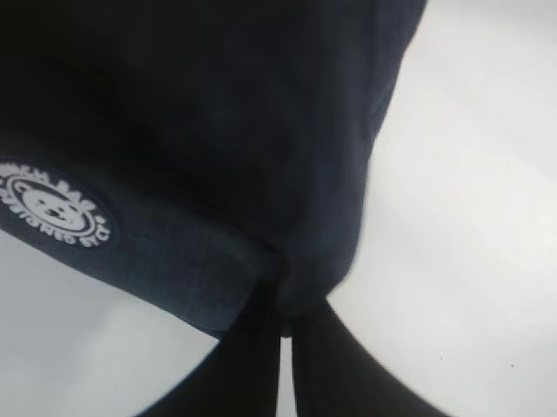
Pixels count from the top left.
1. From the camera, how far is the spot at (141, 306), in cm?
Around 22.9 centimetres.
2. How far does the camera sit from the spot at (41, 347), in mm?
Around 217 millimetres.
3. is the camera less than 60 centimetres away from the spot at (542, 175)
Yes.
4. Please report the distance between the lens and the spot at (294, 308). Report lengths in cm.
Around 9.9 centimetres.
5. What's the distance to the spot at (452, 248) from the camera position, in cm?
Around 26.4 centimetres.
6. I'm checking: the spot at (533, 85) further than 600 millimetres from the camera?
No.
